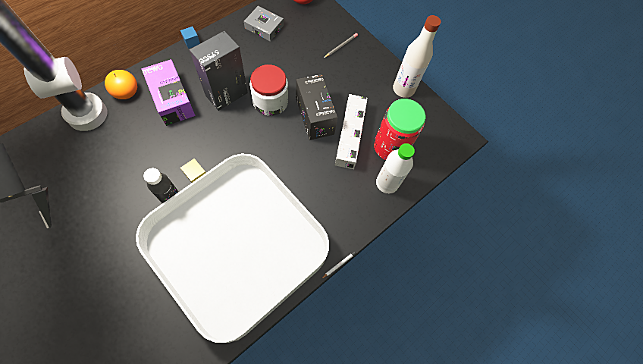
<question>So how far away from us is the box at [351, 132] in this picture?</question>
<answer>~35.5 inches.</answer>
<question>So how far away from us is the surface at [369, 190] in this picture?</question>
<answer>~35.0 inches.</answer>
<question>So how far away from us is the bottle at [416, 59] in this picture?</question>
<answer>~34.3 inches.</answer>
<question>So how far away from us is the surface at [563, 244] in this picture?</question>
<answer>~62.2 inches.</answer>
